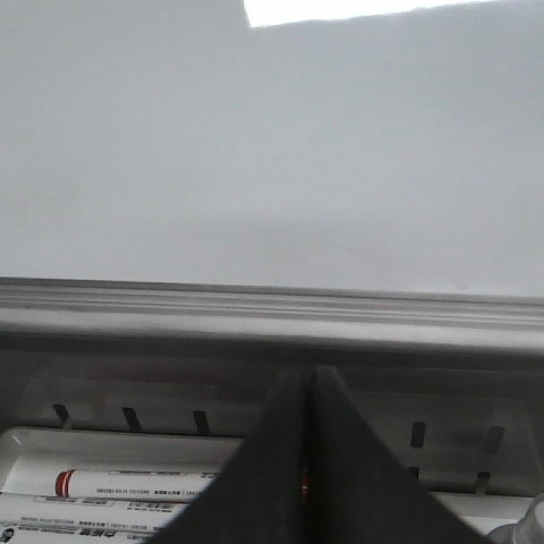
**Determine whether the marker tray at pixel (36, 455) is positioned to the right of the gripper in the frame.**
No.

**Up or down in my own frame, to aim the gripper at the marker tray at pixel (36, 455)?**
Down.

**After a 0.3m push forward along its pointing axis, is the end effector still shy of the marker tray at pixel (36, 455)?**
No.

